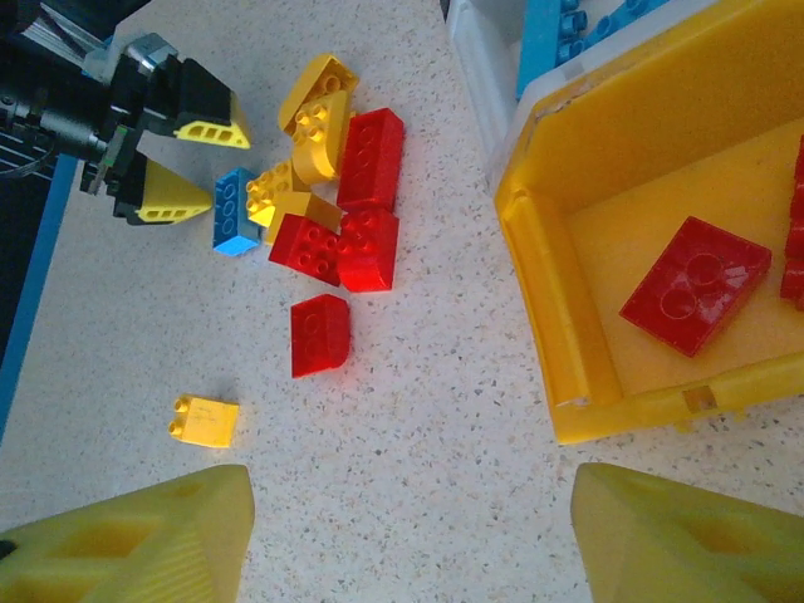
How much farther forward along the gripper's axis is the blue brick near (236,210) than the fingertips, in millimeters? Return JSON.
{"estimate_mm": 301}
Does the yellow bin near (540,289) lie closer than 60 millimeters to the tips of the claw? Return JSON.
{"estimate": false}
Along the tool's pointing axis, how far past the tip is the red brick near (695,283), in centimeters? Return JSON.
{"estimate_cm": 10.6}
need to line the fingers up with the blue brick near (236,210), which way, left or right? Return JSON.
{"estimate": "left"}
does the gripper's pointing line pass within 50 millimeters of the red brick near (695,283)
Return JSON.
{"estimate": false}
